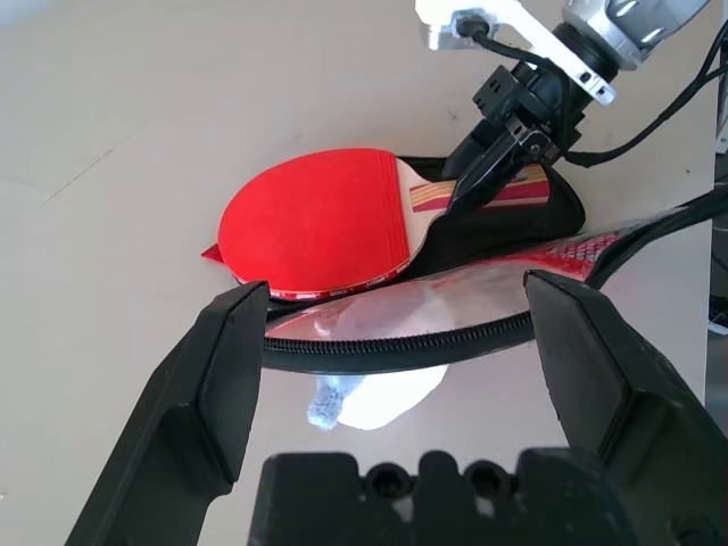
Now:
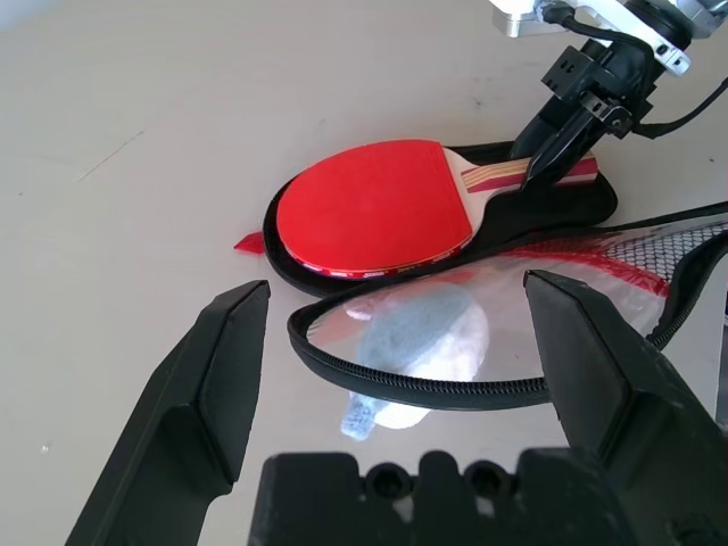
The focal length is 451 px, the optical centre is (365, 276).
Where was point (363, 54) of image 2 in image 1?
[330, 73]
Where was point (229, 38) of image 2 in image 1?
[198, 58]
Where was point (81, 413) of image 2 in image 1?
[41, 438]
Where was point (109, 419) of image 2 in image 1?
[70, 443]
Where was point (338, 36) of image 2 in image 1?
[306, 57]
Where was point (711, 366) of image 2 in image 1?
hidden
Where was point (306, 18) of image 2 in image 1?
[275, 39]
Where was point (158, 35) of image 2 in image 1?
[128, 56]
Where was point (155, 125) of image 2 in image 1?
[123, 145]
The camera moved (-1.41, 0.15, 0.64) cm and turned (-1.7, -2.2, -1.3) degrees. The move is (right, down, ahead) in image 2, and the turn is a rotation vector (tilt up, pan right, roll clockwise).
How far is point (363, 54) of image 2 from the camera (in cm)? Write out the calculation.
Same point in image 1: (330, 73)
Lens distortion: small
Without the rotation = (330, 73) rotated by (1.7, 2.2, 1.3) degrees = (352, 57)
Disparity in x = 352 - 363 = -11 px
Pixels from centre = 352 - 365 = -13 px
Depth = (focal length · move right - pixels from centre · move ahead) / disparity = (451 · (-1.41) - (-13) · 0.64) / (-11) = (-635.91 - (-8.32)) / (-11) = -627.59 / (-11) = 57.1 cm
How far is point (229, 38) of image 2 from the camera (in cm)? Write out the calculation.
Same point in image 1: (198, 58)
Lens distortion: small
Without the rotation = (198, 58) rotated by (1.7, 2.2, 1.3) degrees = (220, 41)
Disparity in x = 220 - 229 = -9 px, too small to triangulate
Estimated depth ≈ 64.9 cm
